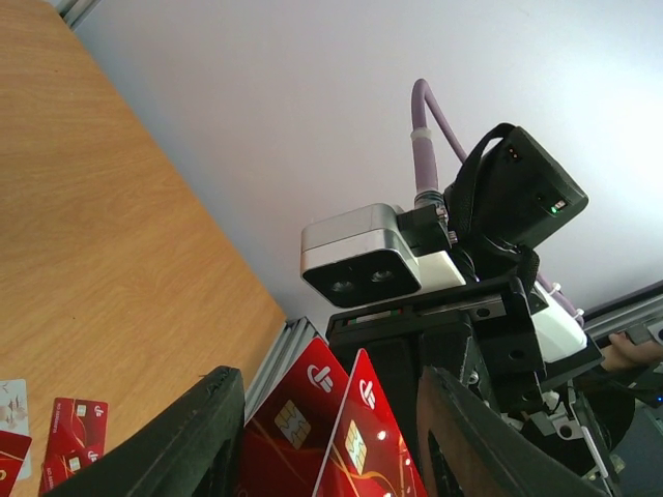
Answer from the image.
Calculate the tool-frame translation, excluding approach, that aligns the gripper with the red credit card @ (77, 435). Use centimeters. left: 24.7 centimeters / down: 26.3 centimeters
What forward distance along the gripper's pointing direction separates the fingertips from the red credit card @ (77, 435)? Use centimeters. 19.4 centimeters
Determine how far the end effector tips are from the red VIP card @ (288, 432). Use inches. 0.6 inches
